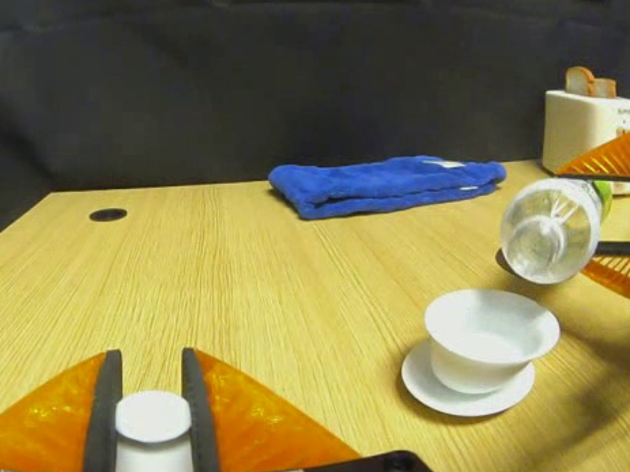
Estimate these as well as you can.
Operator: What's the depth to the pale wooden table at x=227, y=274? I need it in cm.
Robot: approximately 42.1cm
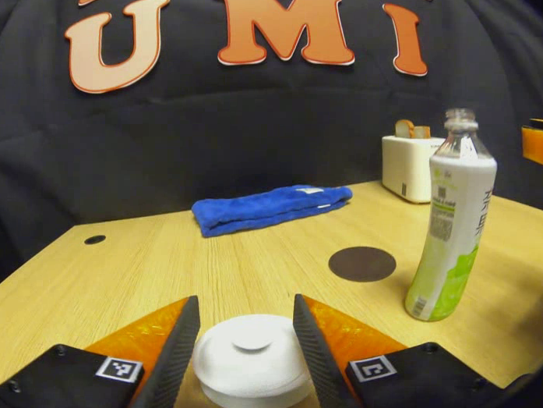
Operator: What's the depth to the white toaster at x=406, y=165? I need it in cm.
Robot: approximately 49.7cm
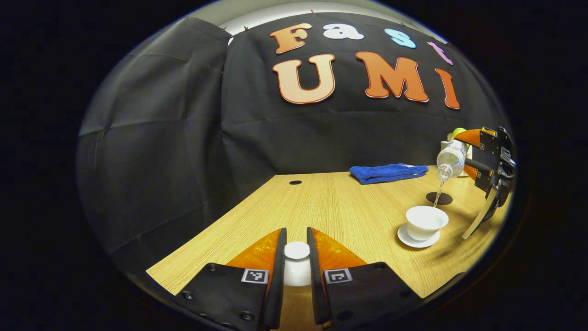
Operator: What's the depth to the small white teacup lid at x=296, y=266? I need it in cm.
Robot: approximately 8.4cm
